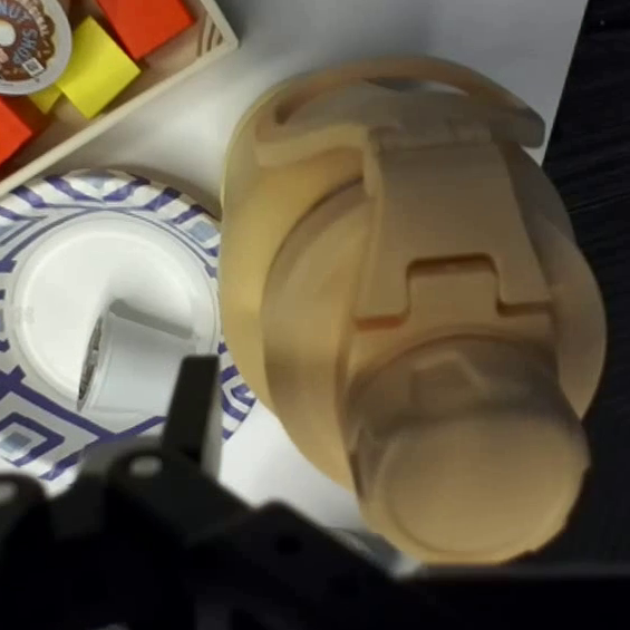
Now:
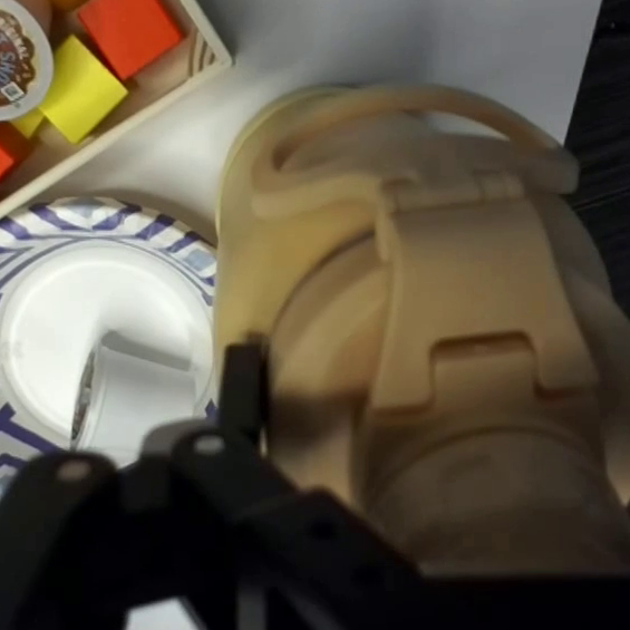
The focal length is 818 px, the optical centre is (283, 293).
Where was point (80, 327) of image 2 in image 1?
[90, 294]
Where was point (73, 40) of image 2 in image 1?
[90, 22]
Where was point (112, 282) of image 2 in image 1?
[120, 252]
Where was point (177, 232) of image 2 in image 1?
[183, 204]
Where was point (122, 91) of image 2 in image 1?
[135, 71]
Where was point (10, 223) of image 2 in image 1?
[27, 192]
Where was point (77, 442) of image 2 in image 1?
[83, 402]
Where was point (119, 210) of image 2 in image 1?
[129, 182]
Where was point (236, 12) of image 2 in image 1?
[244, 0]
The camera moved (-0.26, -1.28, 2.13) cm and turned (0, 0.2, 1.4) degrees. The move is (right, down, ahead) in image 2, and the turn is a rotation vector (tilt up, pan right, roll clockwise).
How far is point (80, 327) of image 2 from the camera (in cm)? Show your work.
Same point in image 1: (90, 294)
Lens distortion: small
Without the rotation = (90, 294) rotated by (0, -0.2, -1.4) degrees = (87, 299)
Parallax in y = 299 - 327 = -28 px
Pixels from centre = 299 - 293 = 6 px
Depth = (focal length * move down - pixels from centre * move ahead) / parallax = (818 * (-1.28) - 6 * 2.13) / (-28) = (-1047.04 - 12.78) / (-28) = -1059.82 / (-28) = 37.9 cm
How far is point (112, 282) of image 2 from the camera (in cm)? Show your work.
Same point in image 1: (120, 252)
Lens distortion: small
Without the rotation = (120, 252) rotated by (0, -0.2, -1.4) degrees = (116, 256)
Parallax in y = 256 - 282 = -26 px
Pixels from centre = 256 - 293 = -37 px
Depth = (focal length * move down - pixels from centre * move ahead) / parallax = (818 * (-1.28) - (-37) * 2.13) / (-26) = (-1047.04 - (-78.81)) / (-26) = -968.23 / (-26) = 37.2 cm
